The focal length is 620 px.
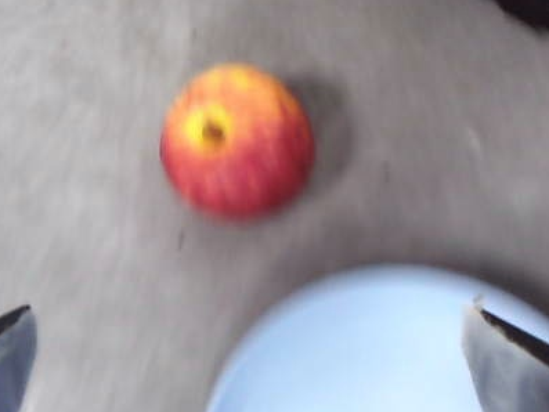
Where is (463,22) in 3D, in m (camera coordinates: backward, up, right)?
(-0.326, 0.095, 0.098)

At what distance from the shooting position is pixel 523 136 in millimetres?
306

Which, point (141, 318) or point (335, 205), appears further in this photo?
point (141, 318)

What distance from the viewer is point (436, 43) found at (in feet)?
1.078

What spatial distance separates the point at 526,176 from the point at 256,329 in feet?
0.513

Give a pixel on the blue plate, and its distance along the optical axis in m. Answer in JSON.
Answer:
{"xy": [386, 400], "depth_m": 0.306}

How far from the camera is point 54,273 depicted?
381mm

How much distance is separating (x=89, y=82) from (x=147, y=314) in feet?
0.509

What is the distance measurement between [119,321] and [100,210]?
6.9 cm

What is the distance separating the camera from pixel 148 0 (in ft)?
1.297

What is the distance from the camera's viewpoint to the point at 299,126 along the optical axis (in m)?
0.290

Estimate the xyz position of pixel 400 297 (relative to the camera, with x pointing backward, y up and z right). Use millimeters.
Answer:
(-297, -44, 60)

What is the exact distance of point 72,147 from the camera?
39.4 cm

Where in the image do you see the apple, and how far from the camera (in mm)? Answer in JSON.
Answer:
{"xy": [237, 141], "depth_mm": 285}

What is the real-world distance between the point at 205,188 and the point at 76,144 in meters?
0.139

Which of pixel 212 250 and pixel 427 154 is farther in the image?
pixel 212 250

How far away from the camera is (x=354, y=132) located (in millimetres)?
335

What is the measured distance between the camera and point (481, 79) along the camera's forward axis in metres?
0.318

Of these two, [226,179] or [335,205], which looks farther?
[335,205]
